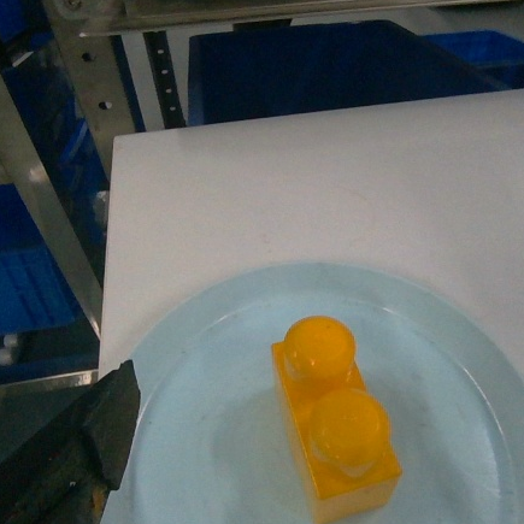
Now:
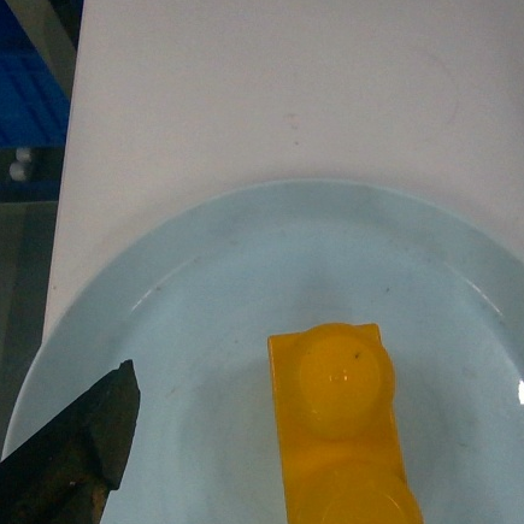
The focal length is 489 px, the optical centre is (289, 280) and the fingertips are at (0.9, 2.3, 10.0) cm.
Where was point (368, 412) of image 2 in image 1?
[341, 357]
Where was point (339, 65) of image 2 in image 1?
[293, 203]
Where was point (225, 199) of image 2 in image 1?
[228, 282]
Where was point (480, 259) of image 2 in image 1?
[408, 301]
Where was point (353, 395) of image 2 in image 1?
[330, 348]
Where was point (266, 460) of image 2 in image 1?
[280, 456]
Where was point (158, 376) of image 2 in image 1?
[190, 411]
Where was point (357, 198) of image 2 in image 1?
[316, 272]
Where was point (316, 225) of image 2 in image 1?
[291, 296]
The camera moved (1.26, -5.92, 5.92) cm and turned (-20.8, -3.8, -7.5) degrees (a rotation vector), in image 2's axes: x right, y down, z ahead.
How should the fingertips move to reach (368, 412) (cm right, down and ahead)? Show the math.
In image 1: (341, 357)
Lens distortion: small
Corrected for the turn = (341, 357) rotated by (20.8, 3.8, 7.5) degrees = (376, 186)
Disparity in y = 186 - 412 = -226 px
Pixels from centre = 186 - 280 = -94 px
Depth = (focal length * move down - pixels from centre * move ahead) / disparity = (489 * (-5.92) - (-94) * 5.92) / (-226) = (-2894.88 - (-556.48)) / (-226) = -2338.4 / (-226) = 10.3 cm
Right of the camera = (x - centre x) * depth / focal length = (368 - 289) * 10.3 / 489 = 1.7 cm
Down from the camera = (y - centre y) * depth / focal length = (412 - 280) * 10.3 / 489 = 2.8 cm
From the fingertips = (right, down, depth) - fingertips = (1.7, 2.8, 10.3) - (0.9, 2.3, 10.0) = (0.8, 0.5, 0.3) cm
Between the fingers? yes
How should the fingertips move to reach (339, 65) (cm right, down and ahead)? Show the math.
In image 1: (293, 203)
Lens distortion: small
Corrected for the turn = (293, 203) rotated by (20.8, 3.8, 7.5) degrees = (353, 4)
Disparity in y = 4 - 65 = -61 px
Pixels from centre = 4 - 280 = -276 px
Depth = (focal length * move down - pixels from centre * move ahead) / disparity = (489 * (-5.92) - (-276) * 5.92) / (-61) = (-2894.88 - (-1633.92)) / (-61) = -1260.96 / (-61) = 20.7 cm
Right of the camera = (x - centre x) * depth / focal length = (339 - 289) * 20.7 / 489 = 2.1 cm
Down from the camera = (y - centre y) * depth / focal length = (65 - 280) * 20.7 / 489 = -9.1 cm
From the fingertips = (right, down, depth) - fingertips = (2.1, -9.1, 20.7) - (0.9, 2.3, 10.0) = (1.2, -11.4, 10.7) cm
Between the fingers? no
